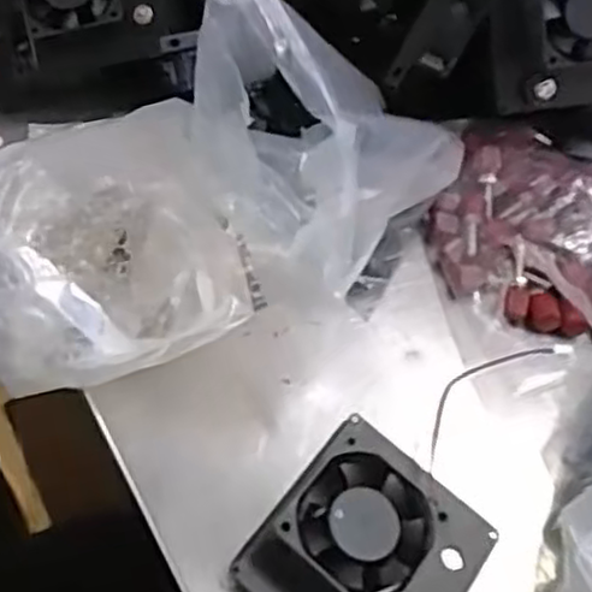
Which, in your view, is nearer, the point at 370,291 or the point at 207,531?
the point at 207,531

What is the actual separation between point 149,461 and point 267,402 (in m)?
0.07

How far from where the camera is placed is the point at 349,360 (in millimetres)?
472

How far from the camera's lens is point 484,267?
487 millimetres

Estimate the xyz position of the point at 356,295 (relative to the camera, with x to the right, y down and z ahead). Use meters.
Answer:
(0.034, -0.001, 0.481)

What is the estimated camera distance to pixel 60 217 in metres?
0.47

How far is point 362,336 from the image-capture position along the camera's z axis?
478 mm

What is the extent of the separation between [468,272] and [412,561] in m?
0.17

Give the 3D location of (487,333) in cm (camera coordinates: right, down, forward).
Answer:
(10.5, 1.9, 47.4)

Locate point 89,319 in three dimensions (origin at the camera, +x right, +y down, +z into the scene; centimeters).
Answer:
(-10.0, 1.1, 40.3)

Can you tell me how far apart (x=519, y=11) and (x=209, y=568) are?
0.35 meters

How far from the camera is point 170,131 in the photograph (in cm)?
46.3

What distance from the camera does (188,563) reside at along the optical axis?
1.304ft

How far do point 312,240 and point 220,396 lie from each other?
0.11 metres

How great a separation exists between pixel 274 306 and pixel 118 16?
0.674 ft

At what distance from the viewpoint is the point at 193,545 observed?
1.326 feet

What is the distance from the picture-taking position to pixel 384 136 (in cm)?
37.4

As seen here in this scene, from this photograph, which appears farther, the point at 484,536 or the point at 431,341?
the point at 431,341

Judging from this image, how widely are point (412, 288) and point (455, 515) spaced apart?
131 mm

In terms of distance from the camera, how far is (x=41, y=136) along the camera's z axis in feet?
1.43
